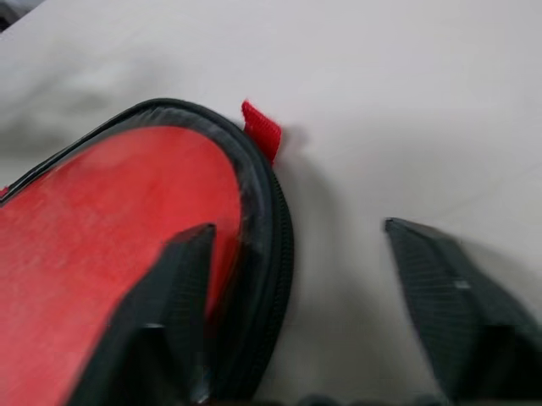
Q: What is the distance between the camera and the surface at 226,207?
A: ~0.114m.
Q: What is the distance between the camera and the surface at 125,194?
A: ~0.139m.
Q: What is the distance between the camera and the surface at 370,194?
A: ~0.122m.
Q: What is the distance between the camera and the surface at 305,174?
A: ~0.141m.
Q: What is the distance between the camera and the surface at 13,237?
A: ~0.158m.
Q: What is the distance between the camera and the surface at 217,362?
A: ~0.088m.
